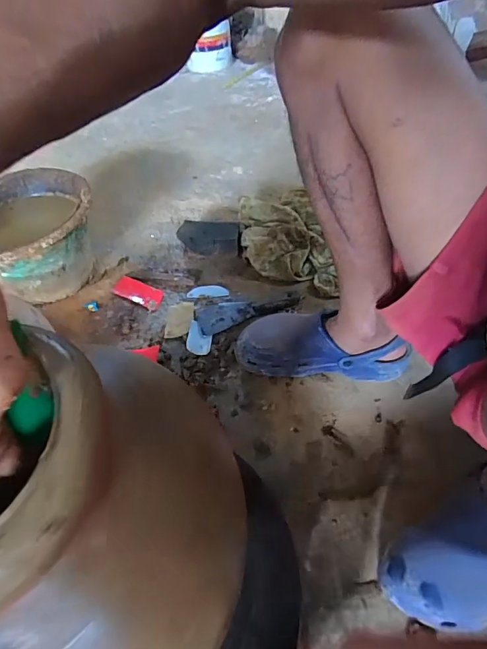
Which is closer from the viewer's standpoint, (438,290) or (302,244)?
(438,290)

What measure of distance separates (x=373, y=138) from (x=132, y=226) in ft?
2.137

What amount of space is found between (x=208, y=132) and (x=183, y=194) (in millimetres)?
265

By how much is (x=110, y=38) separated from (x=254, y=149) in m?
1.010

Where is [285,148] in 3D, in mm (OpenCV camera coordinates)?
(111, -467, 1124)

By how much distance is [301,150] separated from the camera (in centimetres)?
47.1

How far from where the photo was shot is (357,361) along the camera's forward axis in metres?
0.615

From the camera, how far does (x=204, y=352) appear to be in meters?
0.706

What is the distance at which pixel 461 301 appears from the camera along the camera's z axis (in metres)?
0.461

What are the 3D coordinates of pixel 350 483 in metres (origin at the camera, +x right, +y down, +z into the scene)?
(0.141, 0.209, 0.561)

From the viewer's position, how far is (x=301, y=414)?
62.9 centimetres

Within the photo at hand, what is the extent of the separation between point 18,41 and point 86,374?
134mm

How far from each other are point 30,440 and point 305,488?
1.394 ft

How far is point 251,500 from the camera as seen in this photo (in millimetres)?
538

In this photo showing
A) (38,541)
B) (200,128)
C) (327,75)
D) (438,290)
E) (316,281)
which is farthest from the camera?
(200,128)

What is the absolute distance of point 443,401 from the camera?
1.997ft

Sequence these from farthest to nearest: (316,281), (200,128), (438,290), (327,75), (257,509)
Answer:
(200,128)
(316,281)
(257,509)
(438,290)
(327,75)

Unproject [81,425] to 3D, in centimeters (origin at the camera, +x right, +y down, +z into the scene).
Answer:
(-7.1, 4.4, 18.6)

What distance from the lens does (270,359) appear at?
25.34 inches

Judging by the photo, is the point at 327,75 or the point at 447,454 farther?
the point at 447,454

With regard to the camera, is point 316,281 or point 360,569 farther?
point 316,281

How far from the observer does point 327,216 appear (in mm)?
504

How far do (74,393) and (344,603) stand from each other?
1.440 feet
